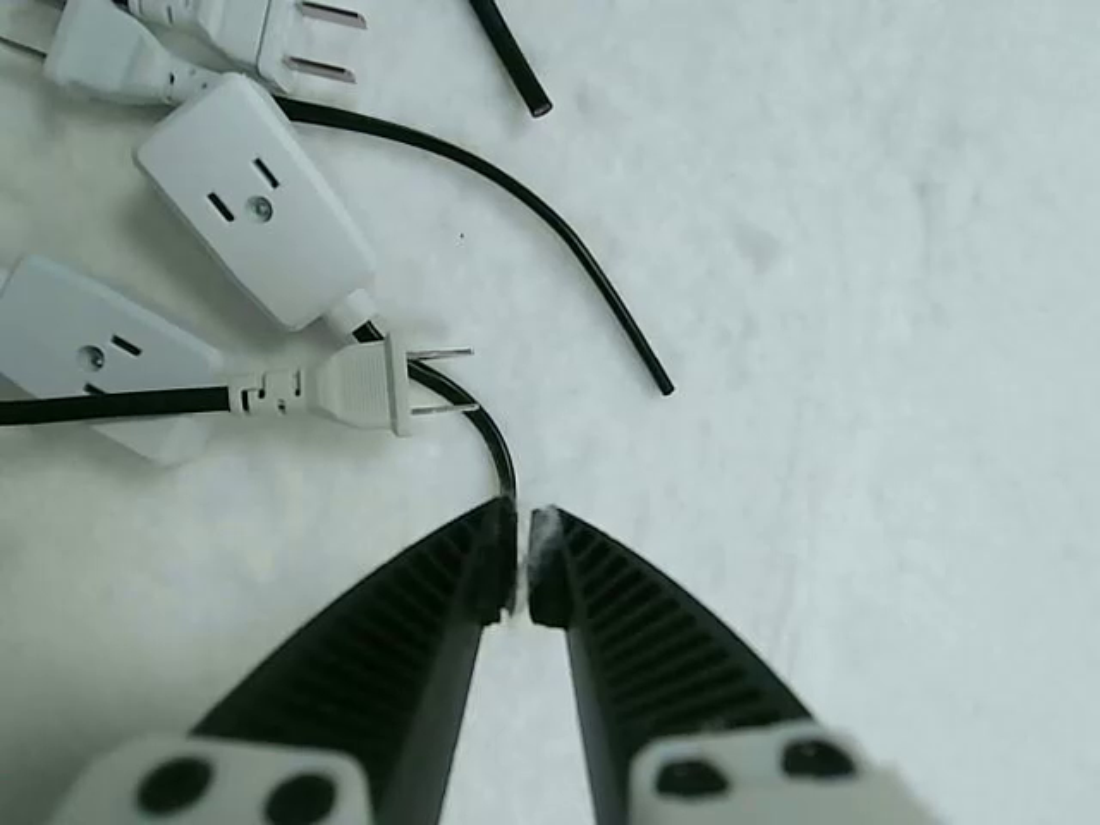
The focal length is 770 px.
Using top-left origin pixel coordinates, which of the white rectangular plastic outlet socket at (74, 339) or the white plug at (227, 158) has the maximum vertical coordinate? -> the white rectangular plastic outlet socket
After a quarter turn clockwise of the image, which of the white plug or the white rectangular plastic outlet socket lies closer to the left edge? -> the white rectangular plastic outlet socket
